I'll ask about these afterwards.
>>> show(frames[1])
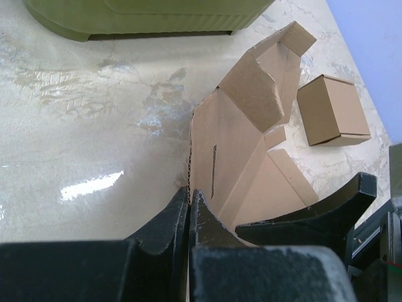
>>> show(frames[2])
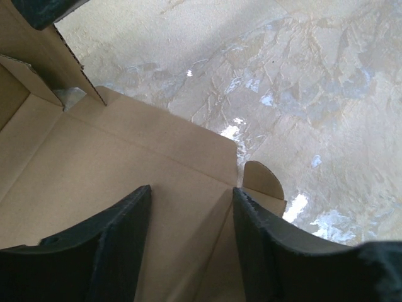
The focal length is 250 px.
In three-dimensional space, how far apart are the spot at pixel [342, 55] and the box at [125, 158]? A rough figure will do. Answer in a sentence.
A string stretched from the spot at pixel [342, 55] to the box at [125, 158] would measure 18 cm.
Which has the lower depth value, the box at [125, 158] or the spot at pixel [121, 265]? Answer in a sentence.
In this photo, of the box at [125, 158] and the spot at pixel [121, 265], the one closer to the camera is the spot at pixel [121, 265].
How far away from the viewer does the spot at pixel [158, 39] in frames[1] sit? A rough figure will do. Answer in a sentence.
The camera sees the spot at pixel [158, 39] in frames[1] at a depth of 34 cm.
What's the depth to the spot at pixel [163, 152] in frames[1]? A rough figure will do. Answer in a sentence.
From the look of it, the spot at pixel [163, 152] in frames[1] is 30 cm from the camera.
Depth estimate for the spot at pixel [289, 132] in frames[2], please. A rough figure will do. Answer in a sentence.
The spot at pixel [289, 132] in frames[2] appears at a camera distance of 17 cm.
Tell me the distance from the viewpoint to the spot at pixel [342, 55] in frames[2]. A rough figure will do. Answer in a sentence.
The camera sees the spot at pixel [342, 55] in frames[2] at a depth of 19 cm.
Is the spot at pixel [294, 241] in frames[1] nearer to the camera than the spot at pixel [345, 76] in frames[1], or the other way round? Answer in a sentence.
Weighing the spot at pixel [345, 76] in frames[1] against the spot at pixel [294, 241] in frames[1] for camera distance, the nearer is the spot at pixel [294, 241] in frames[1].
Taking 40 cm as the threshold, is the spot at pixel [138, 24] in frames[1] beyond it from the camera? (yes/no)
no
